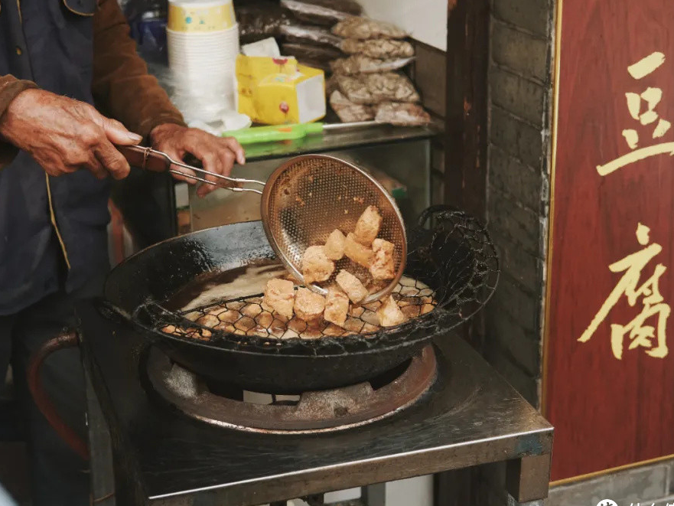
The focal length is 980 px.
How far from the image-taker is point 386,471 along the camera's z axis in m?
1.57

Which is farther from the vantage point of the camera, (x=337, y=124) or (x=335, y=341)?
(x=337, y=124)

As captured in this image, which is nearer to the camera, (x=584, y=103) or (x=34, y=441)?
(x=584, y=103)

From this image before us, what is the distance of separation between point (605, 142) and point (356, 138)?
2.59 feet

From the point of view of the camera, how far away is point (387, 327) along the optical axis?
1614mm

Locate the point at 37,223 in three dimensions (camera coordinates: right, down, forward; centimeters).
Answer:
(-71, -7, 233)

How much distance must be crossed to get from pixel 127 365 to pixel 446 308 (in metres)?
0.60

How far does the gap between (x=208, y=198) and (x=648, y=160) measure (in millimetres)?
1172

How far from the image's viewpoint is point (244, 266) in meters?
2.09

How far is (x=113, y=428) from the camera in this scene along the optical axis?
171 centimetres

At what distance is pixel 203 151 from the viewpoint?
2.17 metres

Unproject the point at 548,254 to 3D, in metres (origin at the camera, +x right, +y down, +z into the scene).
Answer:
(0.50, 0.00, 2.35)

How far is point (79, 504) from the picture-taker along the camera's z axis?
2794 mm

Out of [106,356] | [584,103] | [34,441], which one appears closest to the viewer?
[106,356]

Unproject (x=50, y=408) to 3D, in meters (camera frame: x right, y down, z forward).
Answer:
(-0.59, 0.32, 2.00)

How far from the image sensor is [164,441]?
1.60 meters

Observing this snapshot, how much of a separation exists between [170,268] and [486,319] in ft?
3.34

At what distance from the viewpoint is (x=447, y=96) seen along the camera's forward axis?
266 cm

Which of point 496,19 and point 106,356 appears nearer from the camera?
point 106,356

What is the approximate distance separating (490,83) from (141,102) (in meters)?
0.88

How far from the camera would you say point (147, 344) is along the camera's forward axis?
1.90 metres

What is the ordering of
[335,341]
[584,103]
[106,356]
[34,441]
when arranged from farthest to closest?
[34,441] > [584,103] > [106,356] > [335,341]

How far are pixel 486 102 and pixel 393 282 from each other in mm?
894
